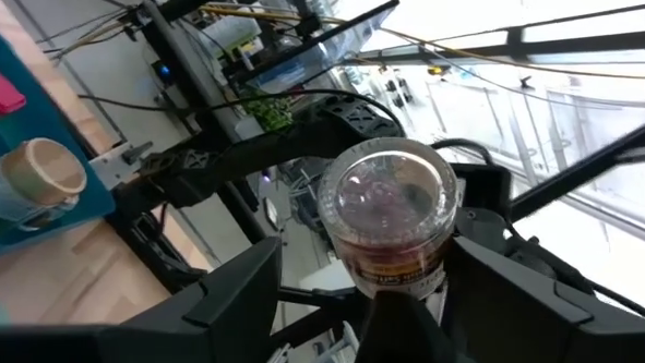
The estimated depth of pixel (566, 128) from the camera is 2661 mm.
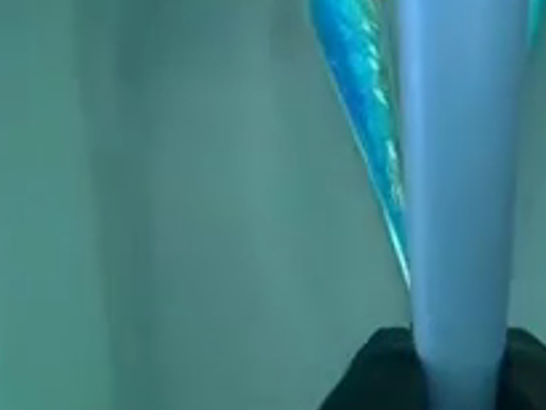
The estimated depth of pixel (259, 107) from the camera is 234 mm.
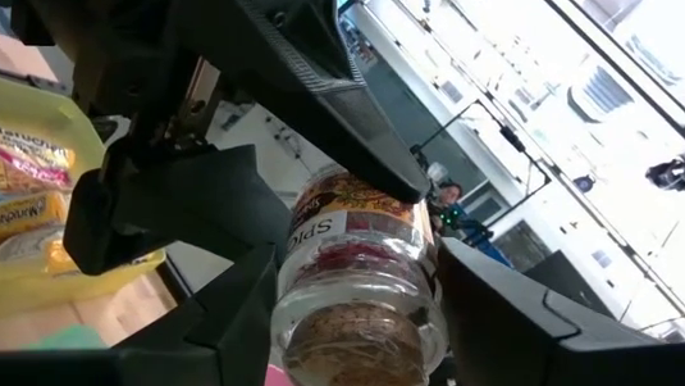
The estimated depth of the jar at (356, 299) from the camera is 85 mm.
